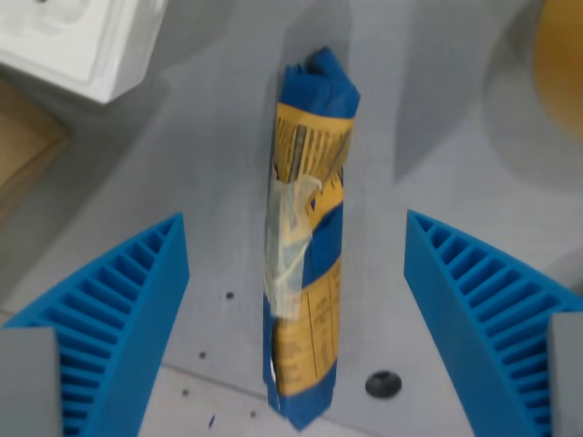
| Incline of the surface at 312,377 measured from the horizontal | 36° |
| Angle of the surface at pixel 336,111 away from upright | 80° |
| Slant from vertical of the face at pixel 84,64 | 87° |
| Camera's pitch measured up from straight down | 24° |
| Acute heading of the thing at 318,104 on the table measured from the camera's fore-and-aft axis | 2° |
